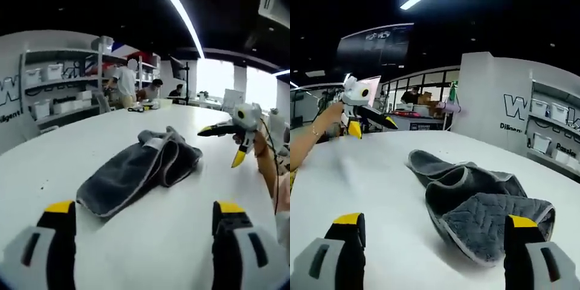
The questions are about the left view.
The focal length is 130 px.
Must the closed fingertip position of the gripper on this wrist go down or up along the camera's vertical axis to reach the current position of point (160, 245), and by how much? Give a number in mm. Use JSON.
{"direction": "down", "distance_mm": 118}

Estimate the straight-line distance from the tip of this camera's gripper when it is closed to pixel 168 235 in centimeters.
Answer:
12.9

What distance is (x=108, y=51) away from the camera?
2.13m

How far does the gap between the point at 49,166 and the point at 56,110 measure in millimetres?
1980

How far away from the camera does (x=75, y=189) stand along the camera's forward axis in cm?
27.5

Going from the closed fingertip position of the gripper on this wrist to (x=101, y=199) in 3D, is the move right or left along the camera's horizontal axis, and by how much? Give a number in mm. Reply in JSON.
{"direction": "left", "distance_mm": 89}

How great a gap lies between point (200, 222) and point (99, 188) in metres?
0.22

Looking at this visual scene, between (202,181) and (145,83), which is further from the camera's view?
(145,83)

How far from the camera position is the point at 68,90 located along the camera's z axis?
216.9cm

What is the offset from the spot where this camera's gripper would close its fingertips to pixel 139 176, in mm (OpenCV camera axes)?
(-12, 19, 149)

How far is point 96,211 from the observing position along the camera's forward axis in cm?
20.3

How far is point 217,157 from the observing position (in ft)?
1.37

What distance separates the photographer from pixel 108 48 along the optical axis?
207.8 cm

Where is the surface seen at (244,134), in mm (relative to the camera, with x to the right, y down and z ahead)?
(268, -27, 265)

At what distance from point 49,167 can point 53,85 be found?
2.40m

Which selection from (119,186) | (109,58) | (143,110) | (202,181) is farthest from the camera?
(109,58)

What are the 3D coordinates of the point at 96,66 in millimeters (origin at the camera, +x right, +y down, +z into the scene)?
(-1198, -1913, 2499)

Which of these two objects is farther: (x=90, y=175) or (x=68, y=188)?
(x=90, y=175)

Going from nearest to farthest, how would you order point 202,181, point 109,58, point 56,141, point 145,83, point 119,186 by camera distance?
point 119,186, point 202,181, point 56,141, point 109,58, point 145,83

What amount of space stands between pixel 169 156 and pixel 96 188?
0.607 feet

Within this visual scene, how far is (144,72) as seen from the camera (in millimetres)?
3932

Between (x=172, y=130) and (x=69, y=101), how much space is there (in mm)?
2661

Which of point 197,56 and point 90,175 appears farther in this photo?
point 197,56

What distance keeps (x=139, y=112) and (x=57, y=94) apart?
2.04 m

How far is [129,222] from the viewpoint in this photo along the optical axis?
0.681 ft

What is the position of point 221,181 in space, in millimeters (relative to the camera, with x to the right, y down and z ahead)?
(211, 103, 295)

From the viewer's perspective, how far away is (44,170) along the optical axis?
33.1cm
